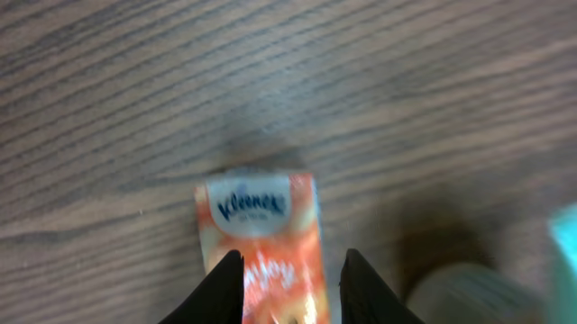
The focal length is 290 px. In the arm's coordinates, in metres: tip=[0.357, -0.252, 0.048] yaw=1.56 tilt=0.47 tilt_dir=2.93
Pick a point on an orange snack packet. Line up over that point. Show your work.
Orange snack packet: pixel (257, 207)
Going straight down, the gripper lands at: (280, 242)
Offset right in the image ~ -0.010 m
Offset up in the image ~ 0.014 m
Image right, in the arm's axes = (cos(yaw), sin(yaw)) = (cos(1.56), sin(1.56)) = (0.011, 1.000)
Image up, in the arm's axes = (-sin(yaw), cos(yaw)) = (-1.000, 0.011)
Move = offset right * image right + offset up * image up = -0.010 * (0.011, 1.000) + 0.014 * (-1.000, 0.011) = (-0.014, -0.010) m
New position = tip + move = (0.357, -0.252) + (-0.014, -0.010) = (0.343, -0.262) m
Length of the move = sqrt((-0.014)**2 + (-0.010)**2) = 0.017 m
Already lined up (within 0.02 m)? 0.017 < 0.02, so yes
